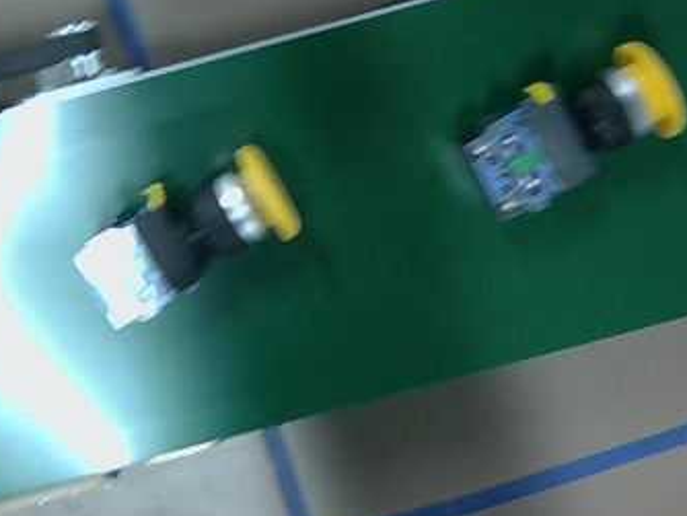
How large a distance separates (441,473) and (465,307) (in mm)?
127

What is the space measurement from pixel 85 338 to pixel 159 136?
0.085m

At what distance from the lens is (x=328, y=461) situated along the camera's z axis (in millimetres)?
471

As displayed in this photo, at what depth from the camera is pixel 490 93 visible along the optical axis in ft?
1.220

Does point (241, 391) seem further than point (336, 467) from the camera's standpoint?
No

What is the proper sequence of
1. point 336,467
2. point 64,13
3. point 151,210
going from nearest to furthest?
point 151,210, point 64,13, point 336,467

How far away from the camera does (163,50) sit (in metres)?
0.424

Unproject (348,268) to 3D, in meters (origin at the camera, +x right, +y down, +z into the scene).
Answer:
(0.002, 0.004, 0.378)

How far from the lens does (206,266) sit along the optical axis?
36.5 centimetres

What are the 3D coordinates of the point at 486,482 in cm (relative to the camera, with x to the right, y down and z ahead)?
(7.0, 11.0, 48.2)

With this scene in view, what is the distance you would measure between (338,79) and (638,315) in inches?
6.05

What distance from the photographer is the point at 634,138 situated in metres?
0.361

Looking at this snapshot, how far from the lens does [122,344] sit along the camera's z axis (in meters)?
0.374

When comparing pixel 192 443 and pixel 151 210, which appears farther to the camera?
pixel 192 443

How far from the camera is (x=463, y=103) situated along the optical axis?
371mm

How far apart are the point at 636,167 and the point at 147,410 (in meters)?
0.216

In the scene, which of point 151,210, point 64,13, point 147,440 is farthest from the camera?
point 64,13

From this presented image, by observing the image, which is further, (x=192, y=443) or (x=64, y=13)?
(x=64, y=13)

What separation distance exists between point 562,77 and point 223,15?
153 mm

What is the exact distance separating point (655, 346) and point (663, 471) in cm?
6.5

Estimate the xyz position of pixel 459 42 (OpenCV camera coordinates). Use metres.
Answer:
(0.044, -0.083, 0.367)

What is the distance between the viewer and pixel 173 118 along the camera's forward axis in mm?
360

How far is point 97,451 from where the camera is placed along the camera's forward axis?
380 mm
